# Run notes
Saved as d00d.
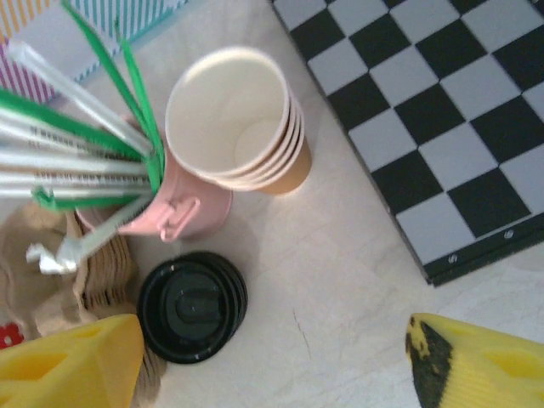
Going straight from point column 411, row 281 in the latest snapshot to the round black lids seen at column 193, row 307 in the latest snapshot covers 7.7 inches.
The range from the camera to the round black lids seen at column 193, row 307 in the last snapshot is 12.1 inches.
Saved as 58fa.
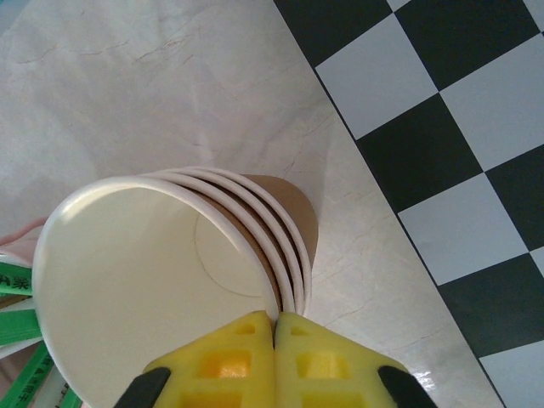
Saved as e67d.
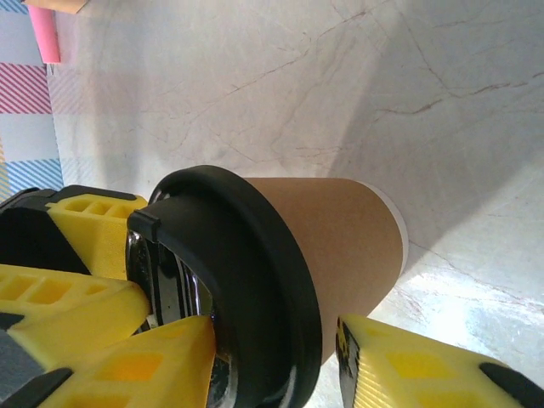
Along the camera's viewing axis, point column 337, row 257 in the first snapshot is 12.0 inches out.
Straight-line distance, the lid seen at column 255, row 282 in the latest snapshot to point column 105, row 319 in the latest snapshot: 2.4 inches.
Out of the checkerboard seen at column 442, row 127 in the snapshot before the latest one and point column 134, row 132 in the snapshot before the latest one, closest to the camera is the checkerboard seen at column 442, row 127 in the snapshot before the latest one.
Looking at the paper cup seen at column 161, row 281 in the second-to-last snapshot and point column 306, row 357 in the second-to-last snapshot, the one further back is the paper cup seen at column 161, row 281 in the second-to-last snapshot.
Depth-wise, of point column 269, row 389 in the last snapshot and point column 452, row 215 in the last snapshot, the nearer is point column 269, row 389 in the last snapshot.
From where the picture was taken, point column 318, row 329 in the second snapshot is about 3.1 inches away.
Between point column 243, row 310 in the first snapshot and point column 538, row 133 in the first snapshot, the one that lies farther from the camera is point column 243, row 310 in the first snapshot.
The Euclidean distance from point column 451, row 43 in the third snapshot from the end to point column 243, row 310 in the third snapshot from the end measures 11.2 inches.
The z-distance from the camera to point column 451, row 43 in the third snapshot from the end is 10.4 inches.
